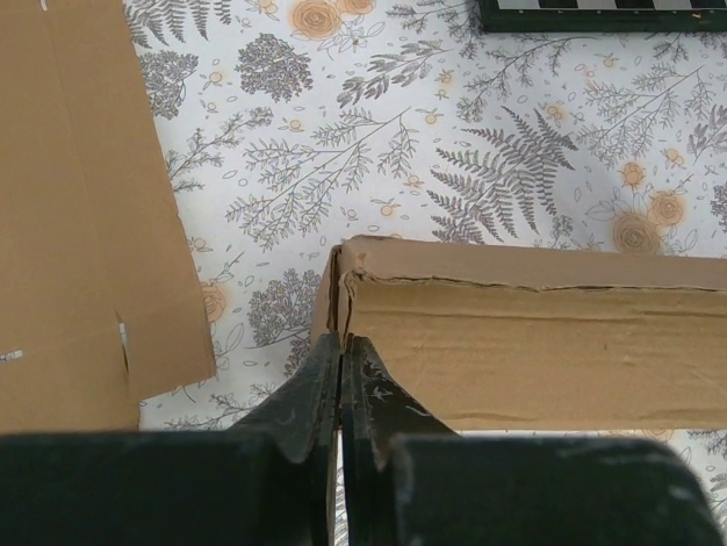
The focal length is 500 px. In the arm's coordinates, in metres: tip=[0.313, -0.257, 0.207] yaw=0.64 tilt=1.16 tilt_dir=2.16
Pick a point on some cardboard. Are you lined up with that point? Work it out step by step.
Cardboard: pixel (26, 249)
Going straight down, the gripper lands at: (313, 391)
Gap right in the picture ≈ -0.195 m
Gap up in the picture ≈ 0.089 m
Picture right, in the arm's axes = (cos(yaw), sin(yaw)) = (cos(0.64), sin(0.64)) = (0.802, 0.597)
Picture up, in the arm's axes = (-sin(yaw), cos(yaw)) = (-0.597, 0.802)
Move = gap right · picture right + gap up · picture up = -0.195 · (0.802, 0.597) + 0.089 · (-0.597, 0.802) = (-0.210, -0.045) m
Goal = tip + move = (0.313, -0.257) + (-0.210, -0.045) = (0.103, -0.302) m
Distance to move = √((-0.210)² + (-0.045)²) = 0.215 m
Lined up (within 0.02 m)? 0.215 ≥ 0.02, so no
